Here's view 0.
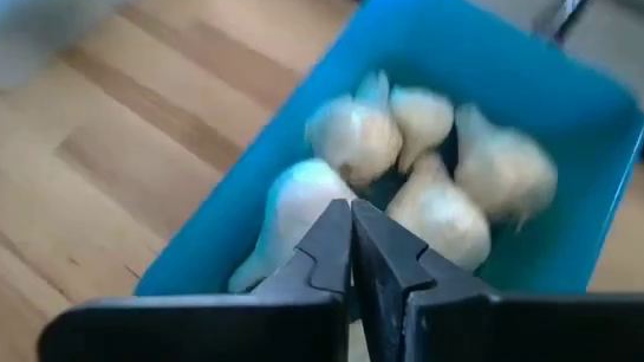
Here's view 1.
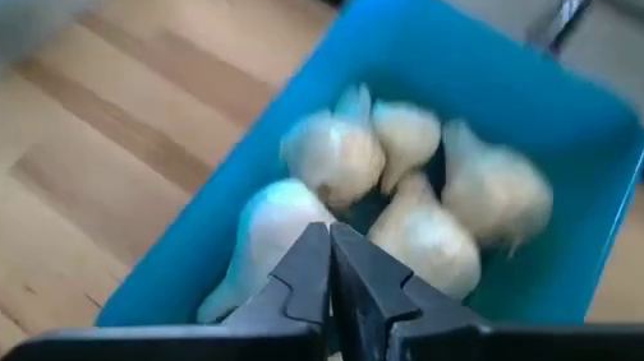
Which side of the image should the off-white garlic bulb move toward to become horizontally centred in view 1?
Left.

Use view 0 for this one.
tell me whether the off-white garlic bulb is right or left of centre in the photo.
Right.

